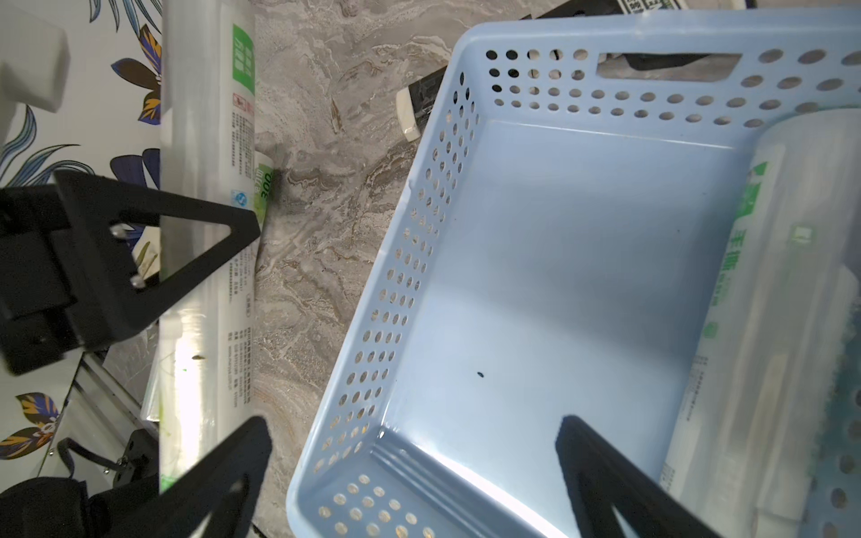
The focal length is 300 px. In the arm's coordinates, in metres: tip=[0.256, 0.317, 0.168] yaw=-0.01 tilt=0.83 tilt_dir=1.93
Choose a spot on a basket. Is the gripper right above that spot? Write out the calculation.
Basket: pixel (530, 312)
Going straight down, the gripper lands at: (495, 393)
Gap right in the picture: about 0.031 m
Gap up in the picture: about 0.056 m
Picture right, in the arm's axes = (cos(yaw), sin(yaw)) = (cos(-0.01), sin(-0.01)) = (1.000, -0.010)
Picture up, in the arm's axes = (-sin(yaw), cos(yaw)) = (0.010, 1.000)
Move = gap right * picture right + gap up * picture up = 0.031 * (1.000, -0.010) + 0.056 * (0.010, 1.000) = (0.032, 0.056) m
Goal = tip + move = (0.256, 0.317) + (0.032, 0.056) = (0.288, 0.373) m
Length of the move = sqrt(0.032^2 + 0.056^2) = 0.064 m
Lined up (within 0.02 m)? 0.064 >= 0.02, so no
